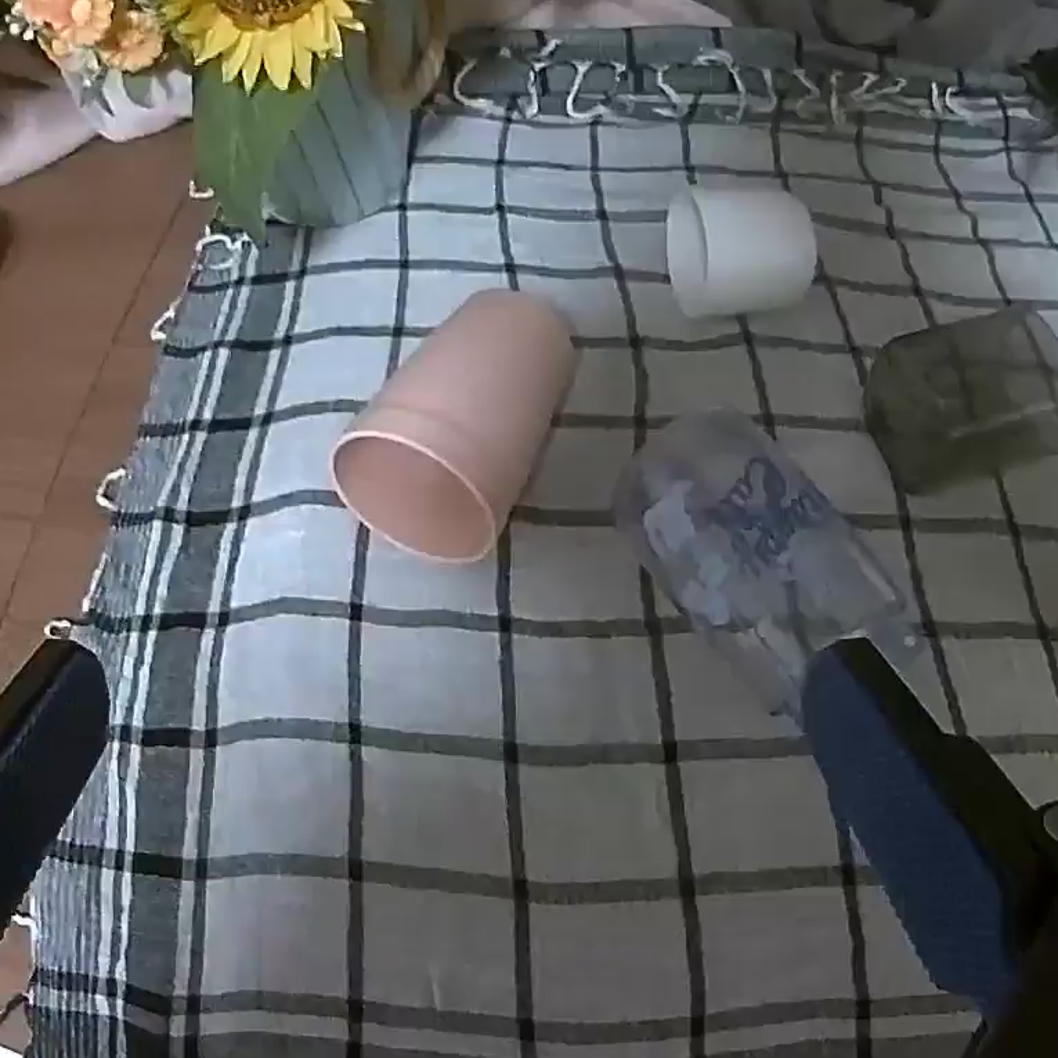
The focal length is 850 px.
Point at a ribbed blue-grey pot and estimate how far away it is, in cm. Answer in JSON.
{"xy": [346, 147], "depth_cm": 45.5}
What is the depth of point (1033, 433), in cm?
31.8
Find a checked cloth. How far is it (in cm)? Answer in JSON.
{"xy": [535, 917], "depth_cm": 25.2}
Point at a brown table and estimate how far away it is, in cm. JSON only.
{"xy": [7, 408], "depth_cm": 43.7}
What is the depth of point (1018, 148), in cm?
49.4
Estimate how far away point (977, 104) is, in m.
0.506
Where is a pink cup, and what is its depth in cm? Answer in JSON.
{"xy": [450, 426], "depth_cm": 30.7}
